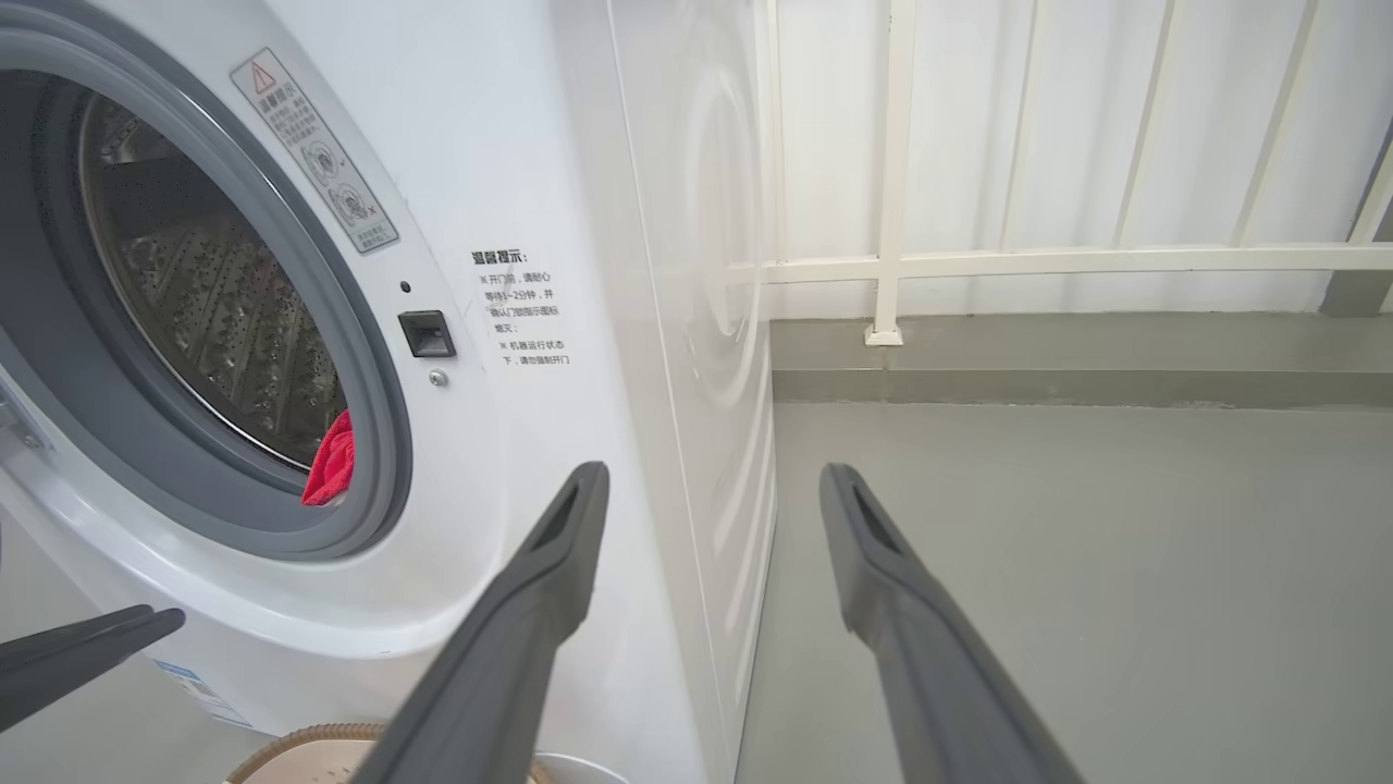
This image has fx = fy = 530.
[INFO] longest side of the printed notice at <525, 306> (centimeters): 4.6
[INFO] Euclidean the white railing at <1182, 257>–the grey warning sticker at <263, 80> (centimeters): 130.1
